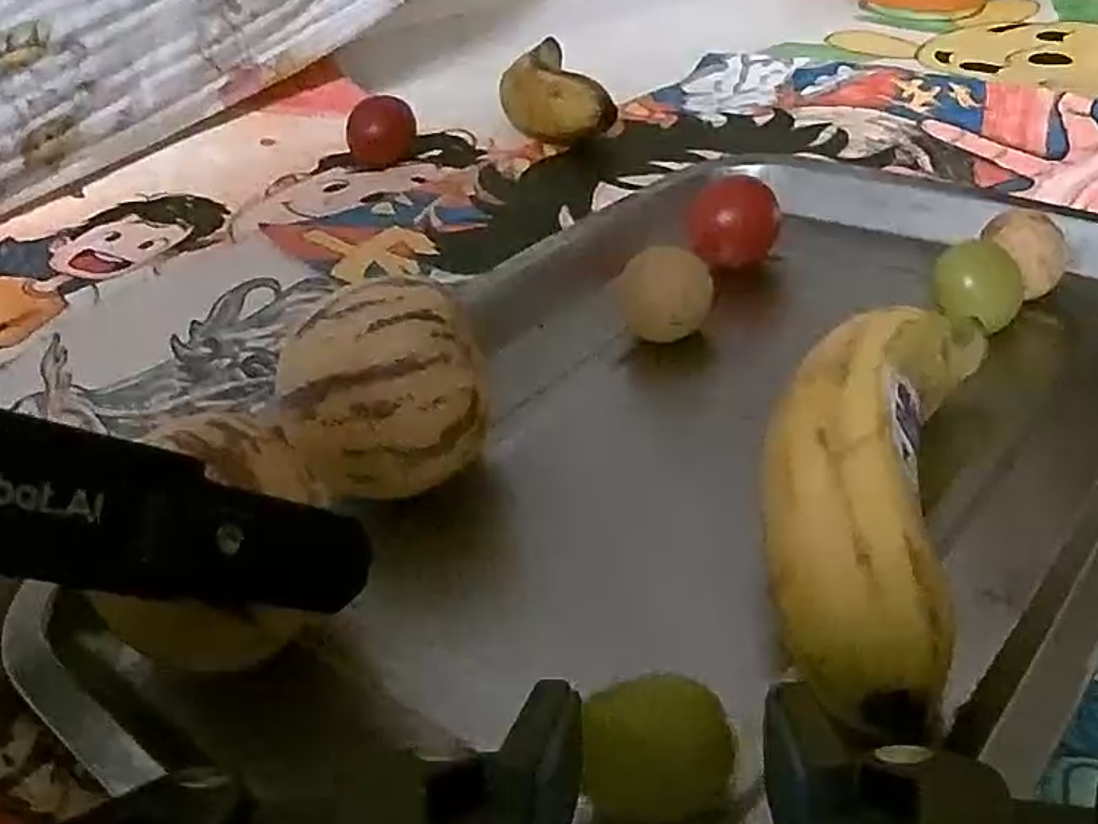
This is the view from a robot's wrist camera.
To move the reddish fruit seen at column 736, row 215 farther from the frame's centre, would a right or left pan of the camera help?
Left.
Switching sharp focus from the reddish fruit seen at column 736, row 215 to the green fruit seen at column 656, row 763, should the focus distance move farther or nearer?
Nearer.
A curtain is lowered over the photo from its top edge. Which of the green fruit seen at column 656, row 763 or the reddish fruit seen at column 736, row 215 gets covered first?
The reddish fruit.
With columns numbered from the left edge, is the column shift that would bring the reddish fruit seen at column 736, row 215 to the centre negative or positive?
Negative.
